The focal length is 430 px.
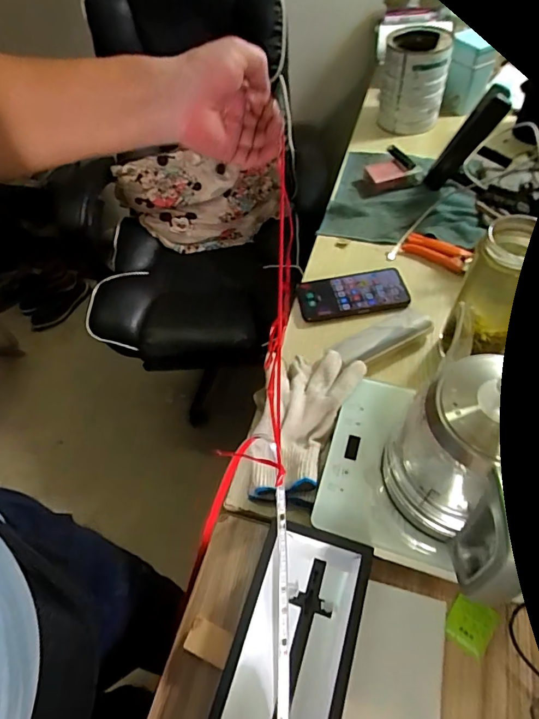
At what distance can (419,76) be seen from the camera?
86.1 centimetres

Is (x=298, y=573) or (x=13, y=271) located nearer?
(x=298, y=573)

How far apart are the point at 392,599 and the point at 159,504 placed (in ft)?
3.357

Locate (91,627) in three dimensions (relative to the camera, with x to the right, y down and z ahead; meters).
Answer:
(-0.138, 0.207, 0.335)

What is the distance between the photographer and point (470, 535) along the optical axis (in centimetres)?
37.6

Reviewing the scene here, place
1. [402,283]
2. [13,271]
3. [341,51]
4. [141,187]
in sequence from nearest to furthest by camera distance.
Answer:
[402,283]
[141,187]
[341,51]
[13,271]

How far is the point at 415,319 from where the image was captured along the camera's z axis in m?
0.598

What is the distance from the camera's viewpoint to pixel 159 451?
1404 millimetres

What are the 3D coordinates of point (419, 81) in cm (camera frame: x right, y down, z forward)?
(30.0, -55.5, 86.6)

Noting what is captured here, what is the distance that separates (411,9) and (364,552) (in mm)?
1286

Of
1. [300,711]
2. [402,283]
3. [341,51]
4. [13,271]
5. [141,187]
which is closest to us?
[300,711]

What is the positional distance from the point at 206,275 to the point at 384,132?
0.536 m

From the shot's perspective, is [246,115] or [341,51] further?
[341,51]

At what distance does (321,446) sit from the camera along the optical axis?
50.8 centimetres

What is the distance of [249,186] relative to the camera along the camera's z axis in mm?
1132

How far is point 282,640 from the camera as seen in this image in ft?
1.187

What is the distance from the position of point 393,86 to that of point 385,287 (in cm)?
51.9

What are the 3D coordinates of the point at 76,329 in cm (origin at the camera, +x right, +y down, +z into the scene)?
(-74.5, -11.5, 167.2)

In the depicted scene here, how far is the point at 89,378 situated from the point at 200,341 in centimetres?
73.8

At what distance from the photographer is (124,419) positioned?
145.4cm

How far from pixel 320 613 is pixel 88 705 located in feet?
0.697

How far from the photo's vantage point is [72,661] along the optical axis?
321mm

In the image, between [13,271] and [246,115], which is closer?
[246,115]
